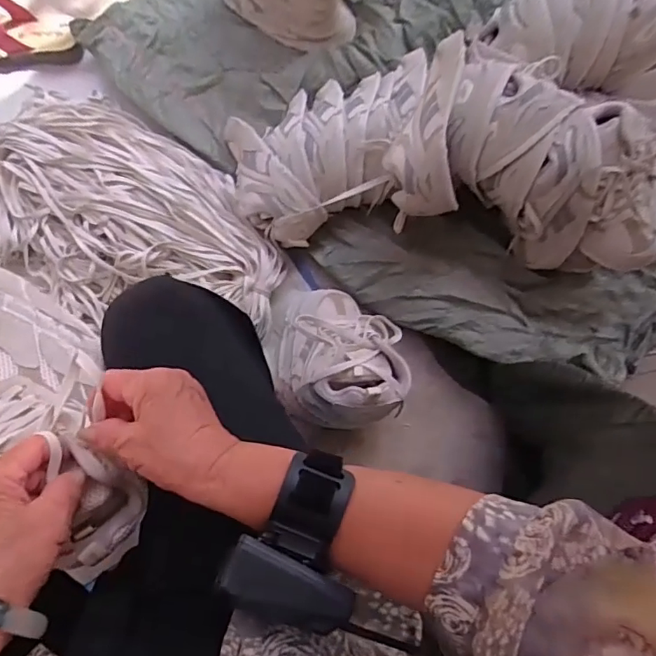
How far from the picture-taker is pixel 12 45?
2.854ft

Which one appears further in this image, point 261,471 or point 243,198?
point 243,198

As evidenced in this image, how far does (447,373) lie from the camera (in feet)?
2.808

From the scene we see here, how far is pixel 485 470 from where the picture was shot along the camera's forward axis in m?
0.814

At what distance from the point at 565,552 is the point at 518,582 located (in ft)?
0.099

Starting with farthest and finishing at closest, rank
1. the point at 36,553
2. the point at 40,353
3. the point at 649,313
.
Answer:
the point at 649,313
the point at 40,353
the point at 36,553

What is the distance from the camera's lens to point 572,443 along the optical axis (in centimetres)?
61.5

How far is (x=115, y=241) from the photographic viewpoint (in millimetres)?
741

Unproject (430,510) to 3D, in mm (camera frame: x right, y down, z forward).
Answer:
(50, 92, 261)

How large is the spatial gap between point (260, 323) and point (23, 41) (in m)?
0.606

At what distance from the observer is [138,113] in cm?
86.7

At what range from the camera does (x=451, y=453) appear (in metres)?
0.802

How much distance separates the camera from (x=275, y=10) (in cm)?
94.3

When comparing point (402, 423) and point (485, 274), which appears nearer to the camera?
point (402, 423)

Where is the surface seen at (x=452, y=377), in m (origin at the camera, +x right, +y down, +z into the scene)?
(0.190, 0.084, 0.857)

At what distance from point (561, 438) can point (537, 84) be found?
1.368 ft

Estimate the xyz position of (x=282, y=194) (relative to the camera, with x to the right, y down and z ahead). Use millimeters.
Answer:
(-68, -179, 764)

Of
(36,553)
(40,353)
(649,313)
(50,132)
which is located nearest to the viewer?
(36,553)

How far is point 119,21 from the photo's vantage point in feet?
2.904

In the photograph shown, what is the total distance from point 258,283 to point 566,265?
1.639 feet

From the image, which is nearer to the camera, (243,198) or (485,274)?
(243,198)

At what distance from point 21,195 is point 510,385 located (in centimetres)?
73.9

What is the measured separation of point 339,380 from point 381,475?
34.6cm
